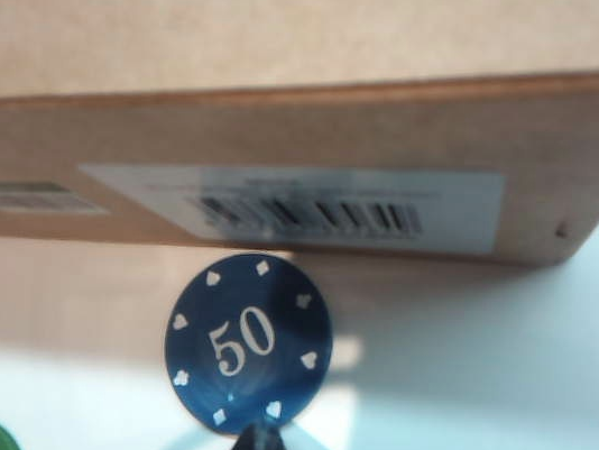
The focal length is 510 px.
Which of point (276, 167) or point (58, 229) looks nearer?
point (276, 167)

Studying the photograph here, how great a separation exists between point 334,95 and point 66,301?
0.351ft

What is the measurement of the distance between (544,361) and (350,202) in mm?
51

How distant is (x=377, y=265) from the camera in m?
0.11

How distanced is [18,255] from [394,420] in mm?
105

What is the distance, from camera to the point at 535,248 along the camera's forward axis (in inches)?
3.38

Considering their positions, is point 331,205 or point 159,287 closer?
point 331,205

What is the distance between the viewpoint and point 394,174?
0.205ft

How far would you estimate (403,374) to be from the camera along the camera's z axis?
0.10 metres

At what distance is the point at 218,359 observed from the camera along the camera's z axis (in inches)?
4.41

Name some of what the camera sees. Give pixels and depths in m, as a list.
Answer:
- long brown cardboard box (280, 163): 0.064 m

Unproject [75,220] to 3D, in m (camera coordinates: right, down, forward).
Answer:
(-0.048, -0.001, 0.110)

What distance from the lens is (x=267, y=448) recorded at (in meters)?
0.09

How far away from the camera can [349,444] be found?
0.10m

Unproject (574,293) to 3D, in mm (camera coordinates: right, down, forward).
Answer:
(52, 13, 95)

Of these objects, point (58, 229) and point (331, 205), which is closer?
point (331, 205)

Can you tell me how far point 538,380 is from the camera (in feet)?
0.30
